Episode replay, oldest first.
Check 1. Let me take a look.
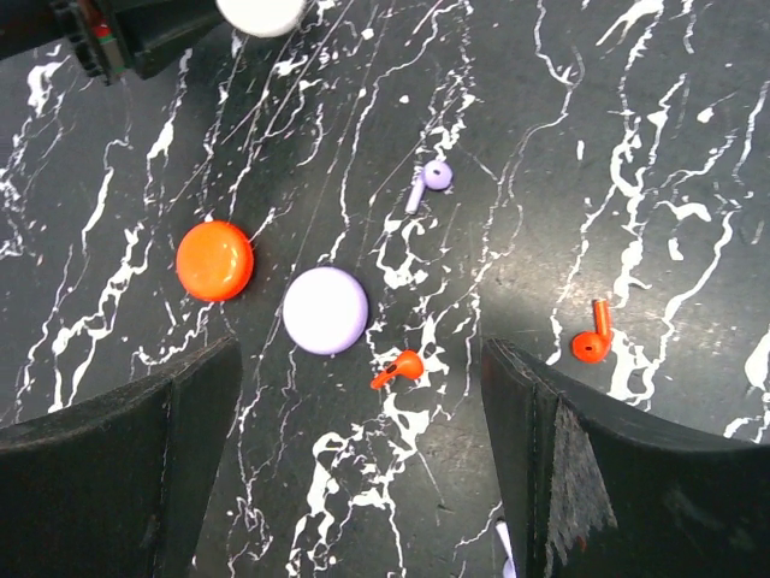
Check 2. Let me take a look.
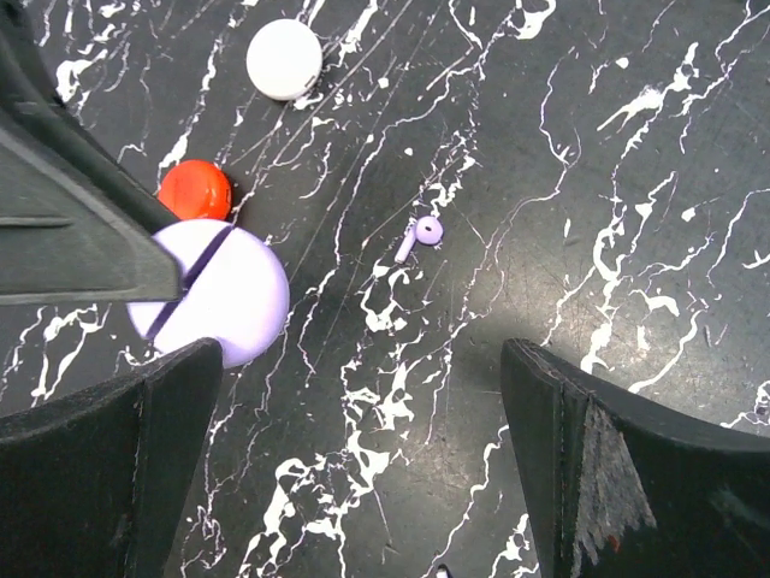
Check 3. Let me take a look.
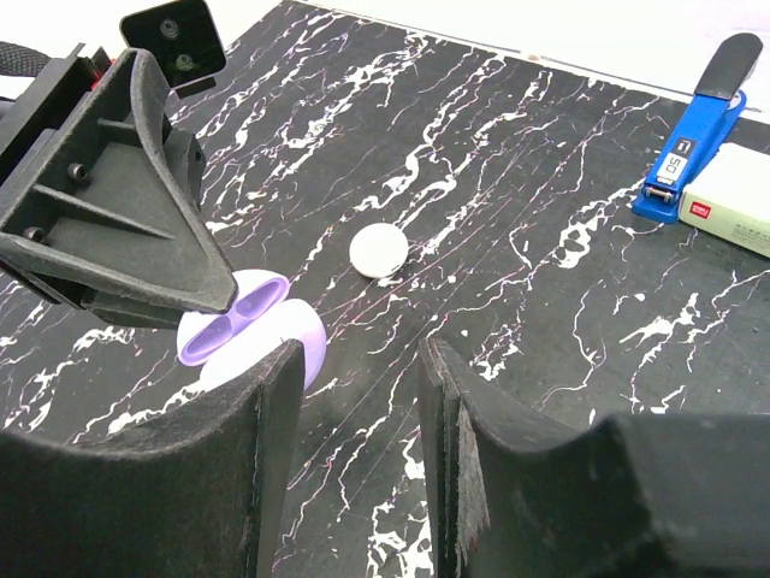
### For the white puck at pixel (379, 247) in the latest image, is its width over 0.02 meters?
yes

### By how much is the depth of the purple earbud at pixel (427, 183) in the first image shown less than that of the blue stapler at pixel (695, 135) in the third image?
0.079 meters

